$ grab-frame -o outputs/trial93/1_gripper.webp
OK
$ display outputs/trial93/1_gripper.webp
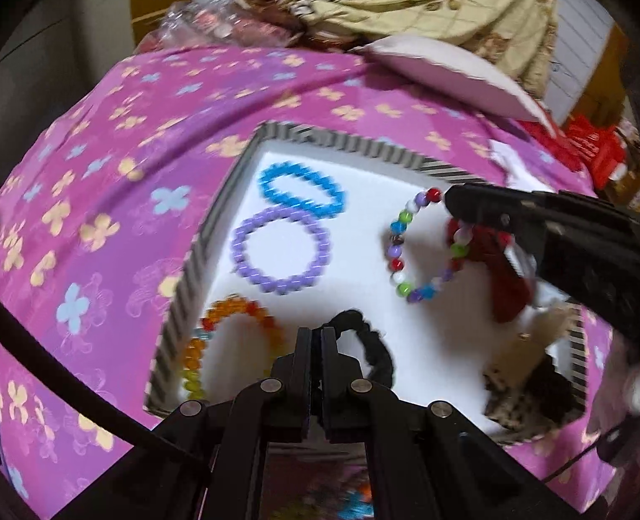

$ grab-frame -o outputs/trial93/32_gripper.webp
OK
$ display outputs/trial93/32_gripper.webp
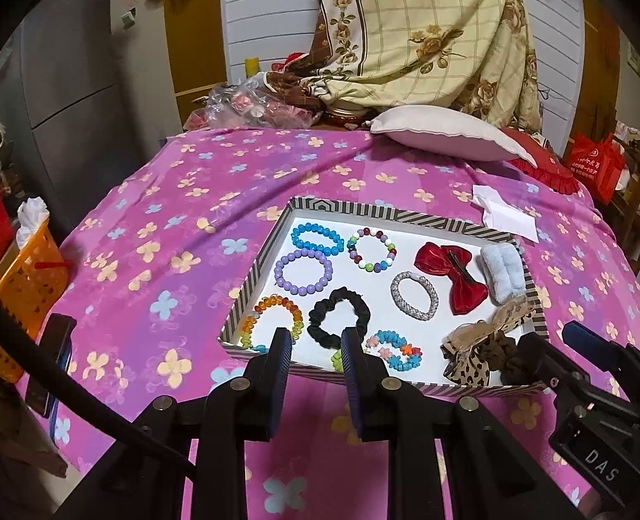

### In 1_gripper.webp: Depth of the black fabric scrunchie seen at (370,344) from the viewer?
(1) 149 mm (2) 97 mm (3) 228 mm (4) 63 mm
(1) 149 mm

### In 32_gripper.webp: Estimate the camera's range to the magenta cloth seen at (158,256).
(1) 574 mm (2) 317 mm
(2) 317 mm

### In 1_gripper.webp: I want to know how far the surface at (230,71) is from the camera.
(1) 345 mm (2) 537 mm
(1) 345 mm

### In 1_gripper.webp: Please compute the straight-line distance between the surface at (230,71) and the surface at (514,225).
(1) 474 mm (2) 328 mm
(1) 474 mm

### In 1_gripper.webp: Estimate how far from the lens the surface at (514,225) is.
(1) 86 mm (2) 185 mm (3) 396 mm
(1) 86 mm

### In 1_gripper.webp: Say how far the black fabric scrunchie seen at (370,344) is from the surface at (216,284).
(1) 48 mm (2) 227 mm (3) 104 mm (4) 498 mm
(3) 104 mm

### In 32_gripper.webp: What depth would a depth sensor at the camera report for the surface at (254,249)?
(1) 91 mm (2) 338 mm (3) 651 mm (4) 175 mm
(2) 338 mm

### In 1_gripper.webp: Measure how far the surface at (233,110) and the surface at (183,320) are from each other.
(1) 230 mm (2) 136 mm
(1) 230 mm

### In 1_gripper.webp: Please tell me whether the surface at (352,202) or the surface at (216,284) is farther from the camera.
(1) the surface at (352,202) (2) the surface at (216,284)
(1) the surface at (352,202)

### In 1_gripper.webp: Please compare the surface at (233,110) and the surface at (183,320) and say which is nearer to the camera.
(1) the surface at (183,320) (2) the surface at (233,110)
(1) the surface at (183,320)

